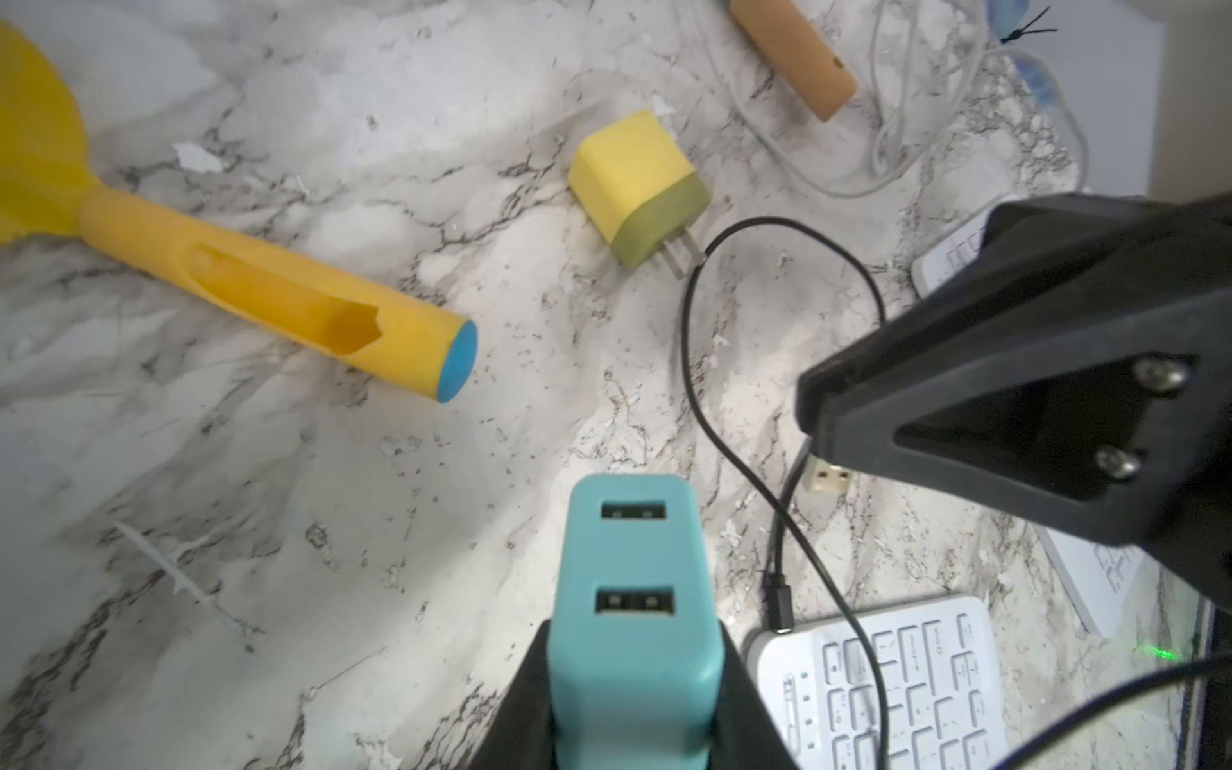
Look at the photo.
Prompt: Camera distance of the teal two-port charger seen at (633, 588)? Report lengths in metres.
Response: Roughly 0.071 m.

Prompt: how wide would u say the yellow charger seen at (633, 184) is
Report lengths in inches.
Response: Roughly 1.8 in.

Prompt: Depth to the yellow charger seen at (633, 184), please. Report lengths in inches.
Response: Roughly 6.5 in.

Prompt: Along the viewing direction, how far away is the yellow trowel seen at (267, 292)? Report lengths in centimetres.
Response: Roughly 12.0 cm.

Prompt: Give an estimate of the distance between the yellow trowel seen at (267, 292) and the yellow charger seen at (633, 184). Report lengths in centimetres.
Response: Roughly 12.3 cm.

